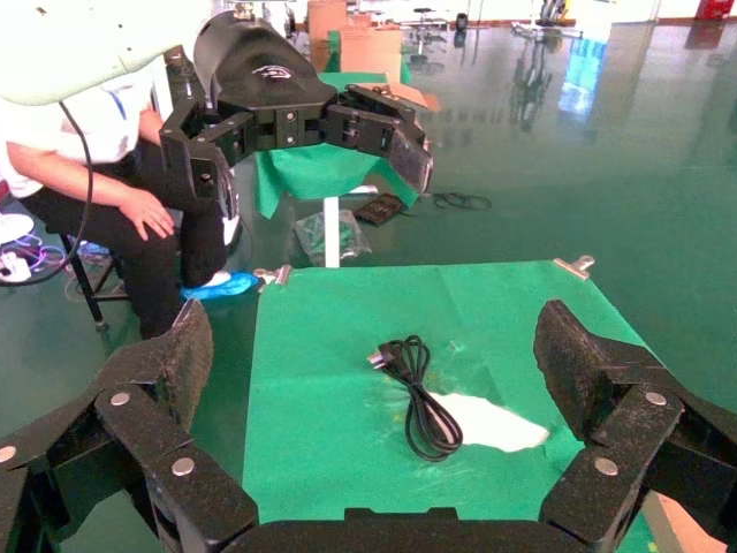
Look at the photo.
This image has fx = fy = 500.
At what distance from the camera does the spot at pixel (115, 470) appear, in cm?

Around 9.5 cm.

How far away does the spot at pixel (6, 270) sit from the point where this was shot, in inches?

The depth is 79.9 in.

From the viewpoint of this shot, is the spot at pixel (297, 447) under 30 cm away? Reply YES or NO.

NO

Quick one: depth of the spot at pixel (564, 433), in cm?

Close to 63.2 cm.

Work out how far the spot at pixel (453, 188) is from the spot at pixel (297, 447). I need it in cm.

About 226.8 cm.

